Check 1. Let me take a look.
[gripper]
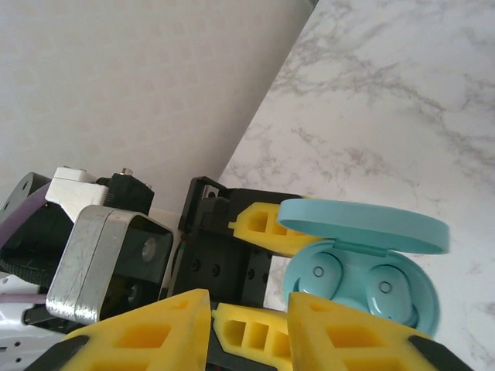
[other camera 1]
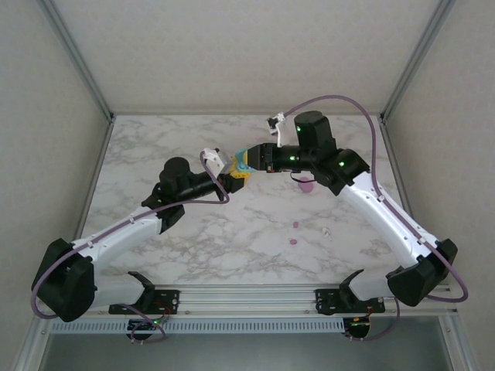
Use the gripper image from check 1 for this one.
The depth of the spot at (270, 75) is 78.4 cm.
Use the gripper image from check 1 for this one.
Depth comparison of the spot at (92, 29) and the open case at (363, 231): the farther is the spot at (92, 29).
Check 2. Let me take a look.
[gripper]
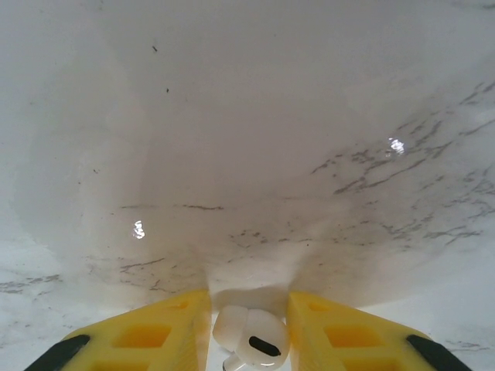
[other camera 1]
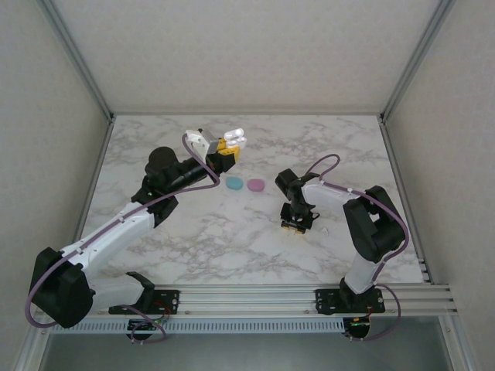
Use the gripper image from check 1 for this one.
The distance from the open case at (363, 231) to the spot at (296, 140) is 50.9 cm.
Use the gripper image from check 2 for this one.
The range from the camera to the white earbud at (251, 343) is 8.3 cm.
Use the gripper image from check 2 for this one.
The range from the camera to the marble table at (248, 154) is 6.7 cm.
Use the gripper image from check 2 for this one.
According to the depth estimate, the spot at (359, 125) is 6.4 cm from the camera.
